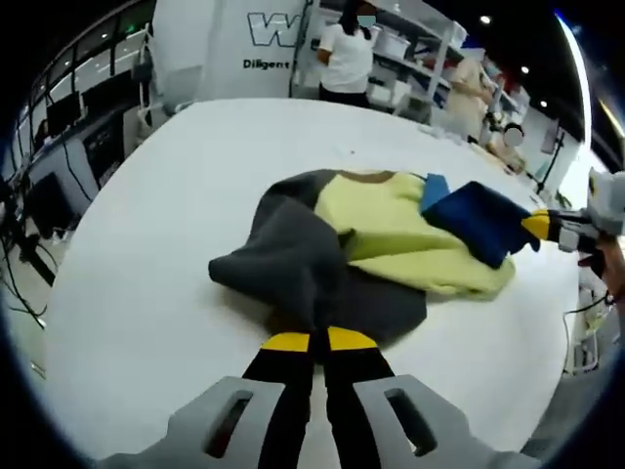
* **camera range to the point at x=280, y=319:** 14.8 centimeters
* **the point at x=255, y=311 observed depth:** 14.9 centimeters
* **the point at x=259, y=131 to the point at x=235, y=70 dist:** 216.9 centimeters
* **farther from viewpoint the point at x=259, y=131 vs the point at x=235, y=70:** the point at x=235, y=70
